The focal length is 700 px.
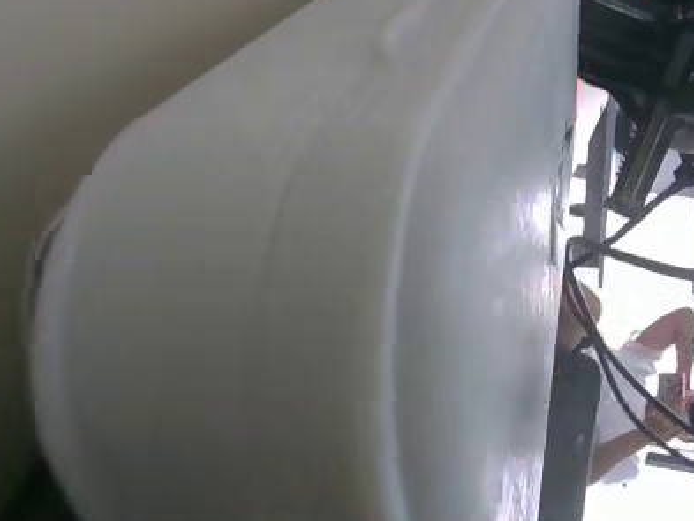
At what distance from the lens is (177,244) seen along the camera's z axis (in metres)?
0.058

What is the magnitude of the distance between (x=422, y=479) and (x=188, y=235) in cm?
3.0

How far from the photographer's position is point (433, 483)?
2.57 inches

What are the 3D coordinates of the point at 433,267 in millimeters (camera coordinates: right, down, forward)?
(8, 1, 64)

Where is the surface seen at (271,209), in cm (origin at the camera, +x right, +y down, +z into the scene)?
(-0.6, -0.4, 5.8)

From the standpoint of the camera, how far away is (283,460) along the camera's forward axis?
0.179ft

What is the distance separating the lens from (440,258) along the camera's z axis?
66 mm

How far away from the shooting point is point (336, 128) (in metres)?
0.063

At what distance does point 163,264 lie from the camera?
58mm

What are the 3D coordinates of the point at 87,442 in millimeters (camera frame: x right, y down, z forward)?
(-21, 15, 59)

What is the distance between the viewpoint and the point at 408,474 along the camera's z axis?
0.195ft

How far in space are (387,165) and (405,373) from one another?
18 millimetres

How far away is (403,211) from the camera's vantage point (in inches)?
2.26

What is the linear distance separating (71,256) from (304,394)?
24 millimetres

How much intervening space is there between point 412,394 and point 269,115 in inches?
1.13

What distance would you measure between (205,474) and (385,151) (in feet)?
0.099

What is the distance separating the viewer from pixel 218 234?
5.8 cm
